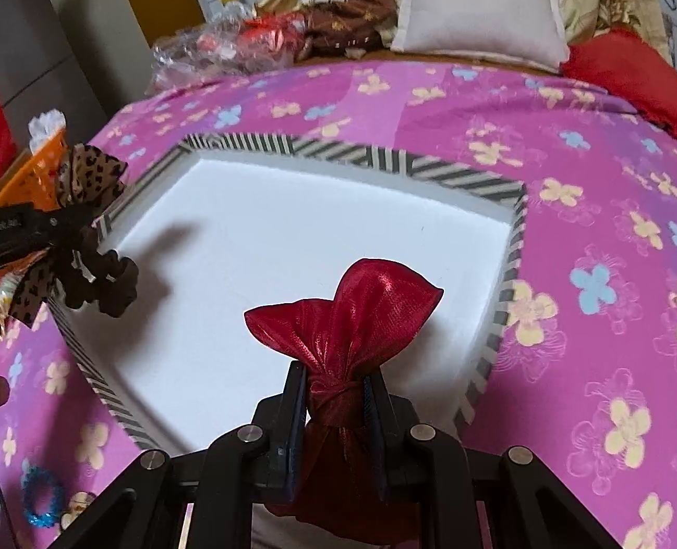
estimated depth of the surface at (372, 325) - 108 mm
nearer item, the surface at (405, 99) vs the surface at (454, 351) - the surface at (454, 351)
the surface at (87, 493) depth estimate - 126 mm
